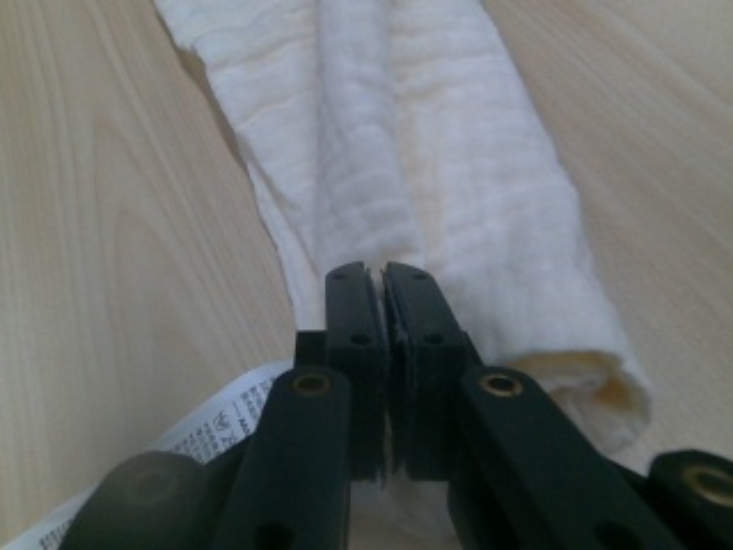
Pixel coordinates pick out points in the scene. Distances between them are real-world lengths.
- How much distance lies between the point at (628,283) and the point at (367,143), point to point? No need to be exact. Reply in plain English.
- The point at (628,283) and the point at (367,143) are 7cm apart.
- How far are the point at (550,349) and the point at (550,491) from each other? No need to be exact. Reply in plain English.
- Between the point at (550,349) and the point at (550,491), the distance is 4cm.
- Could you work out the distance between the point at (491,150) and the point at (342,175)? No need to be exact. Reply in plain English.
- The actual distance between the point at (491,150) and the point at (342,175) is close to 3cm.
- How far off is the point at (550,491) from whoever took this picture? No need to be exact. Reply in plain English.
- The depth of the point at (550,491) is 5cm.
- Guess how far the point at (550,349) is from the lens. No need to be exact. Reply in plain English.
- Measured from the camera, the point at (550,349) is 9cm away.
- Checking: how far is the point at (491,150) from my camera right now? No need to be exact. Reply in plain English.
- The camera is separated from the point at (491,150) by 11cm.
